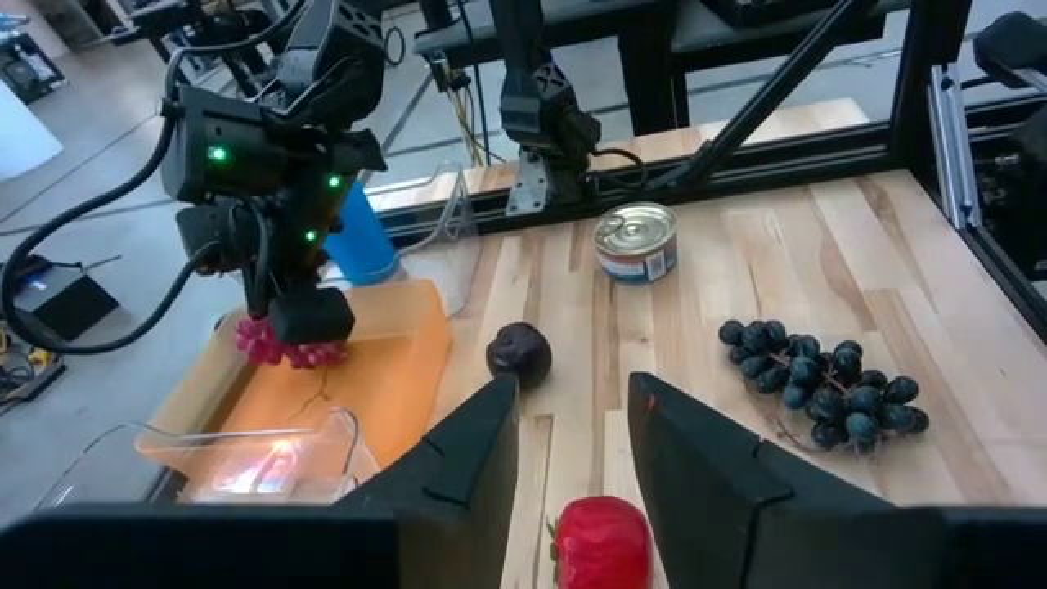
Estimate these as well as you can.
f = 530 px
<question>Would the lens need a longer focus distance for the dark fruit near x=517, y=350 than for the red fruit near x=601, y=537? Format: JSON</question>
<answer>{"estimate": "yes"}</answer>
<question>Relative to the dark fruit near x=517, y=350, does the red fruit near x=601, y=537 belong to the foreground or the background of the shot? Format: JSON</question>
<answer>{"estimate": "the foreground"}</answer>
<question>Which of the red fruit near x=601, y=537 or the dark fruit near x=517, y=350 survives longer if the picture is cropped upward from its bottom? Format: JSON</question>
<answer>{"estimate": "the dark fruit"}</answer>
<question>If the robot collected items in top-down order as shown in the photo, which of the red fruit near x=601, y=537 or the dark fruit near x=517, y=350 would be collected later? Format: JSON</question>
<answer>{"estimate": "the red fruit"}</answer>
